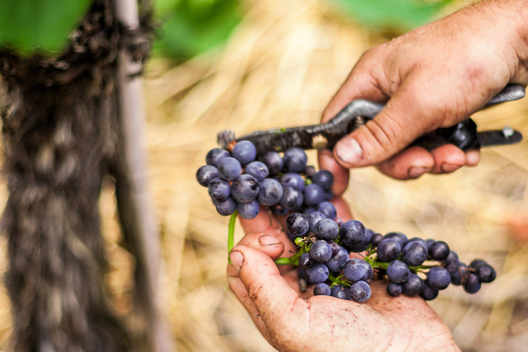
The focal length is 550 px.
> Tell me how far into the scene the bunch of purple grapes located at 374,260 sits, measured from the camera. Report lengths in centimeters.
Roughly 35.0 centimeters from the viewpoint.
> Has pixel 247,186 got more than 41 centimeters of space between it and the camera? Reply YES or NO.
NO
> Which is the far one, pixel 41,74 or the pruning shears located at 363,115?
The pruning shears located at 363,115 lies farther out.
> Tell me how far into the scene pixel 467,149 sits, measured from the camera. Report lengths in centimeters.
Pixel 467,149 sits about 39.5 centimeters away.
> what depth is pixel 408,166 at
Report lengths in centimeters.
I'd say 40.2 centimeters.
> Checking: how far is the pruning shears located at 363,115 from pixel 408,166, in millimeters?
Around 53 millimeters, point to point.
